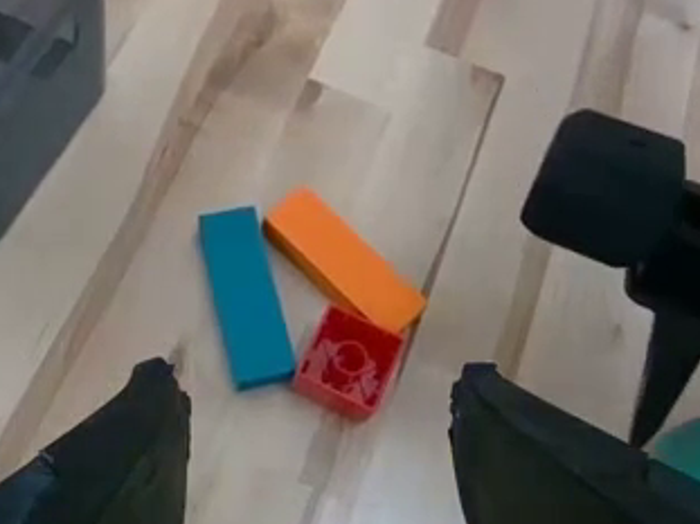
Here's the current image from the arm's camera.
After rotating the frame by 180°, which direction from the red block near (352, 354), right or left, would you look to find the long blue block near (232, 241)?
right
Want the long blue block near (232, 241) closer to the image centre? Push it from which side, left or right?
left
